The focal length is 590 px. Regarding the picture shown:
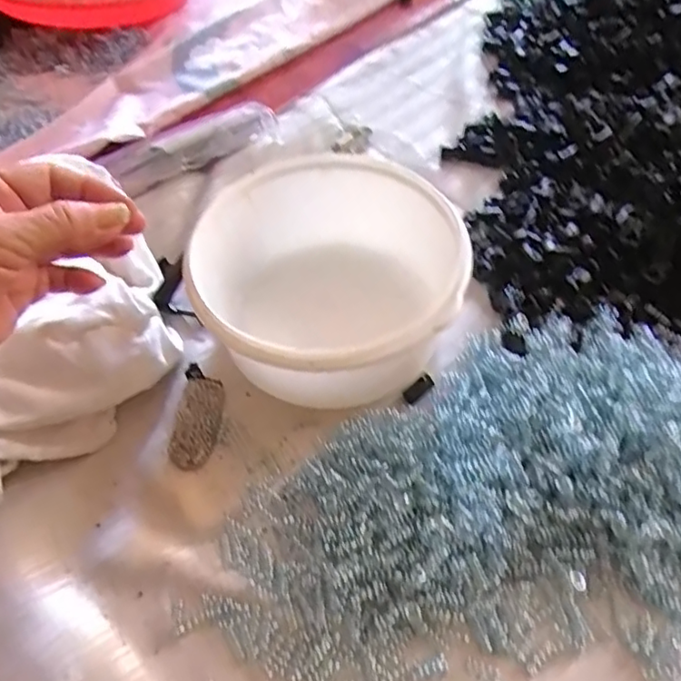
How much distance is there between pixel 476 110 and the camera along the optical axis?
514mm

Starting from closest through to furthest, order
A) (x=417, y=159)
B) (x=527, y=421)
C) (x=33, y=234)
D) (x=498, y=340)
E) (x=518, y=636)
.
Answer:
1. (x=33, y=234)
2. (x=518, y=636)
3. (x=527, y=421)
4. (x=498, y=340)
5. (x=417, y=159)

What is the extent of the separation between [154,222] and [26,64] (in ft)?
1.02

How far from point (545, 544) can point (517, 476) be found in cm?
3.5

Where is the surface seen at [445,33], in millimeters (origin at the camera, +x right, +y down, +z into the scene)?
(106, -311, 596)

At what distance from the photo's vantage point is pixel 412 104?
531mm

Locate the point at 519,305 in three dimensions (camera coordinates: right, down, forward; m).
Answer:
(0.113, -0.022, 0.371)

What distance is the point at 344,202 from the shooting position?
401 millimetres

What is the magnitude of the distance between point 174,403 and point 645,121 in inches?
15.16

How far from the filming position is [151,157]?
45.2 centimetres

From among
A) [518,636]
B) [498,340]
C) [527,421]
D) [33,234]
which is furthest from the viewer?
[498,340]

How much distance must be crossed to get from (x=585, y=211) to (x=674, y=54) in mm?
188

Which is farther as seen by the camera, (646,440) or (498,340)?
(498,340)

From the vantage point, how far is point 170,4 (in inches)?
26.33

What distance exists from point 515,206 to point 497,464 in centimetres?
20.6

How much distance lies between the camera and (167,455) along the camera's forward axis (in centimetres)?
34.3

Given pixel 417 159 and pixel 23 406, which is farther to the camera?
pixel 417 159

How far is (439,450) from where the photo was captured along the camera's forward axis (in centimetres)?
31.9

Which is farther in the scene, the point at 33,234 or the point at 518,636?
the point at 518,636

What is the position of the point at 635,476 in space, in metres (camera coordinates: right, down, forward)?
(0.149, 0.069, 0.298)

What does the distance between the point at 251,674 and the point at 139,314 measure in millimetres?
202

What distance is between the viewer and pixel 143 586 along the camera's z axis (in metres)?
0.30

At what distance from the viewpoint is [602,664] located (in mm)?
273
